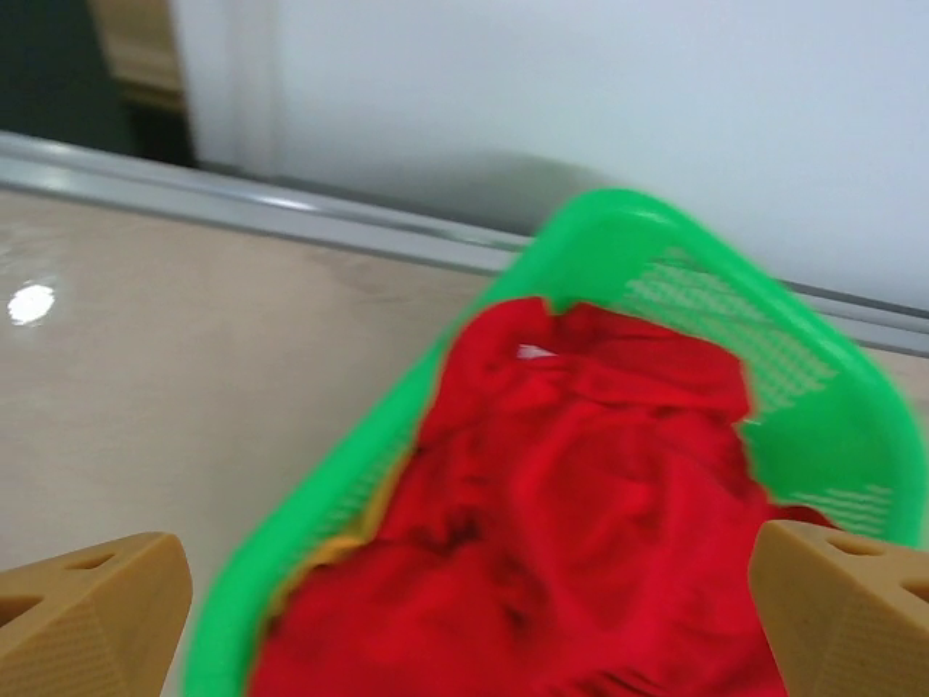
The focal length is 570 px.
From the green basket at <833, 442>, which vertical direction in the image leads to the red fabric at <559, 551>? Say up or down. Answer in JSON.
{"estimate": "down"}
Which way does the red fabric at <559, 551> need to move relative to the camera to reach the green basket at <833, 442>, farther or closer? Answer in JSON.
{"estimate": "farther"}
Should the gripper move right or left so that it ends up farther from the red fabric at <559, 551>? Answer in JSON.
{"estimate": "left"}
